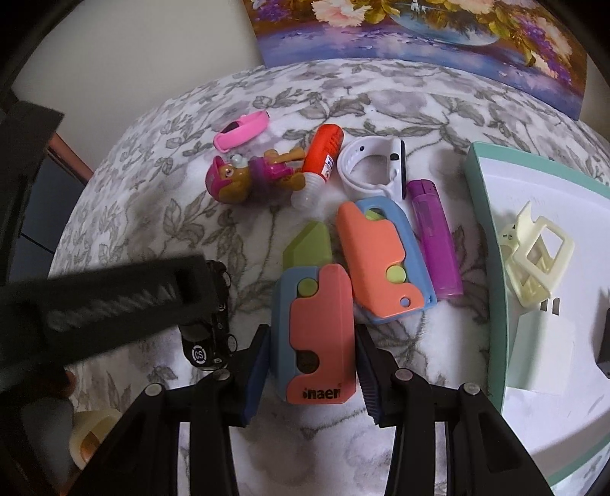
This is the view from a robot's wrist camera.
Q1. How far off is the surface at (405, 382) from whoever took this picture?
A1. Approx. 69 mm

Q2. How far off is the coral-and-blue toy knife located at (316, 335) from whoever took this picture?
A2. Approx. 105 mm

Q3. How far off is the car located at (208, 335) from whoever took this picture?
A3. Approx. 123 mm

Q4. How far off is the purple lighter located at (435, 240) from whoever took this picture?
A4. Approx. 121 mm

